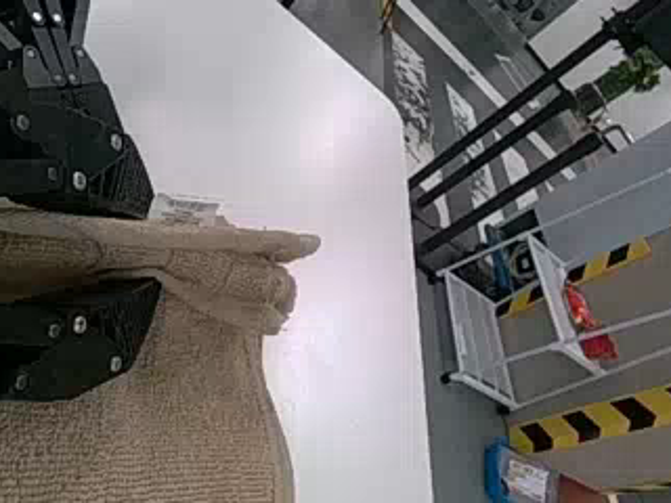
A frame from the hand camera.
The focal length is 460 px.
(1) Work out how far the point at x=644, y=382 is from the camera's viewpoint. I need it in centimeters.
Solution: ~169.3 cm
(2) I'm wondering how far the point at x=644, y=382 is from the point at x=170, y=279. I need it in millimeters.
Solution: ~1941 mm
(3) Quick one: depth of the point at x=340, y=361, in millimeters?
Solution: ~346 mm
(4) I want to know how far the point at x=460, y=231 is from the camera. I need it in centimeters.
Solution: ~215.8 cm
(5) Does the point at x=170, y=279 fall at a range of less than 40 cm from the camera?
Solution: yep
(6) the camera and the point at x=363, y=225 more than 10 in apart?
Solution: yep
